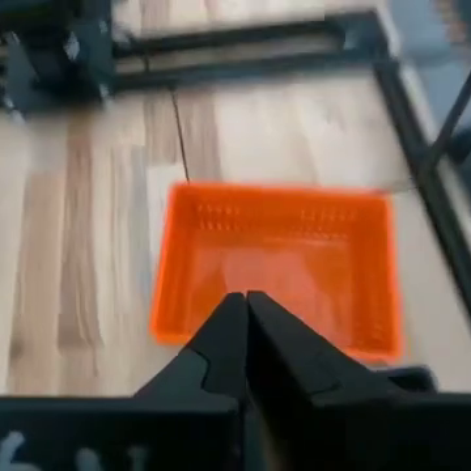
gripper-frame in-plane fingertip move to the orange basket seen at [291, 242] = 0.062 m right; 0.075 m down
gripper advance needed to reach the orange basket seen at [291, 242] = 0.241 m
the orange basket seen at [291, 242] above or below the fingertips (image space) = above
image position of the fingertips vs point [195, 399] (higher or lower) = higher
